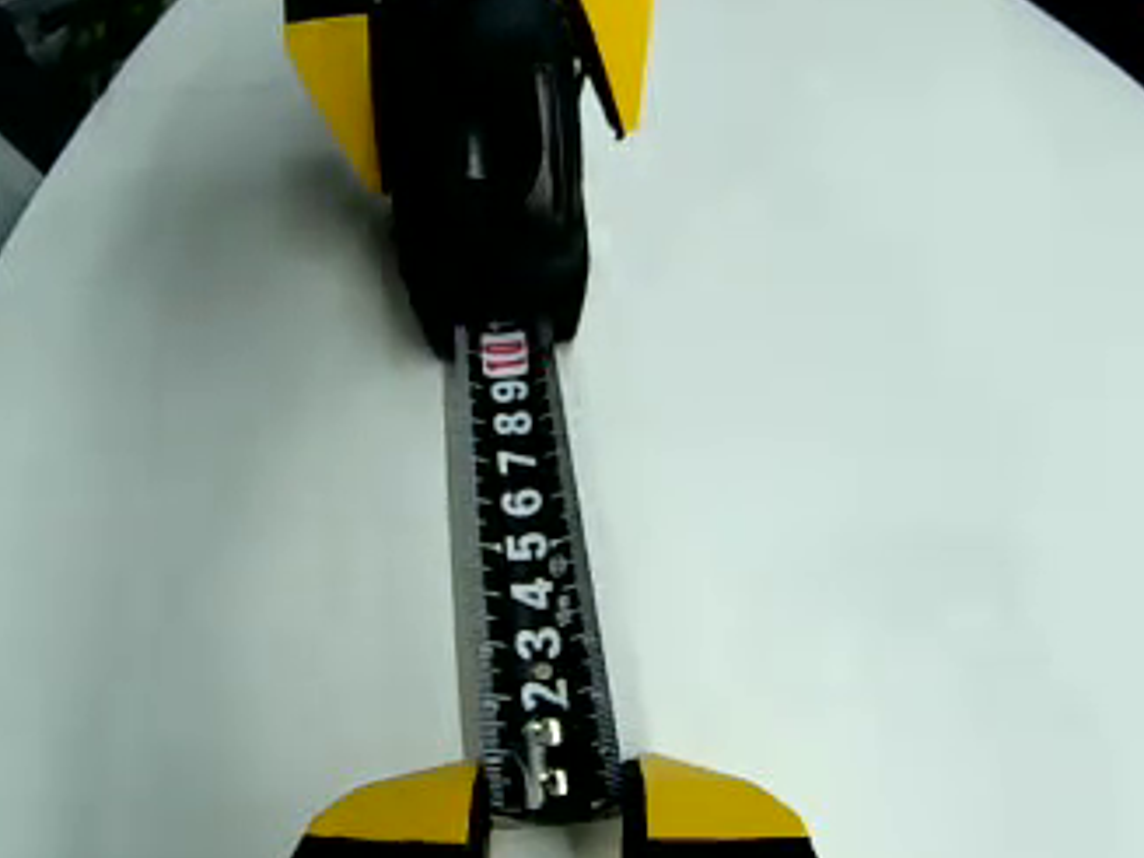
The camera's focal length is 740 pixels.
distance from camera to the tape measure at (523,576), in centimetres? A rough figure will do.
About 14 centimetres.
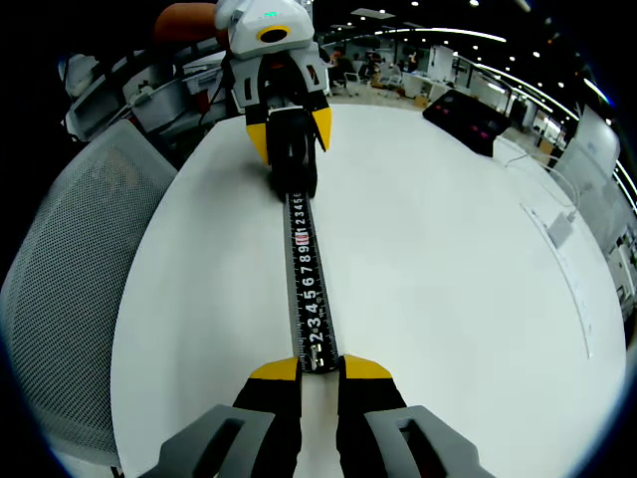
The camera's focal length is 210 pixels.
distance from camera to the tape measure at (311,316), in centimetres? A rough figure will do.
About 13 centimetres.
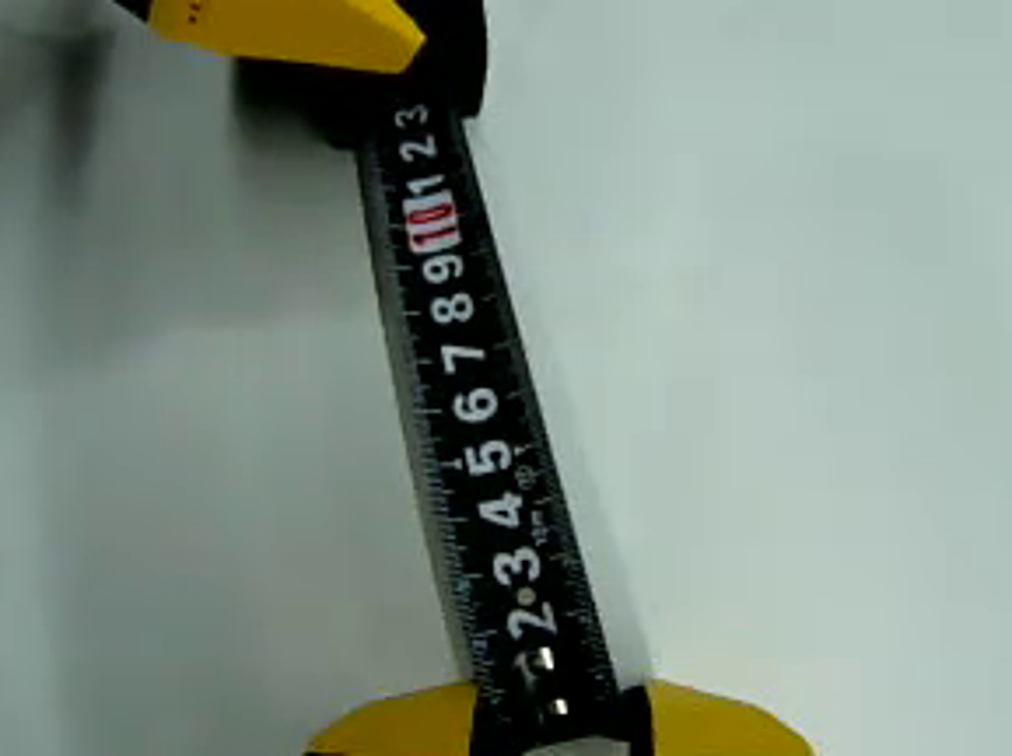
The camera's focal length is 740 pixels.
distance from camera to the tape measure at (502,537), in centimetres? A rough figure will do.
About 11 centimetres.
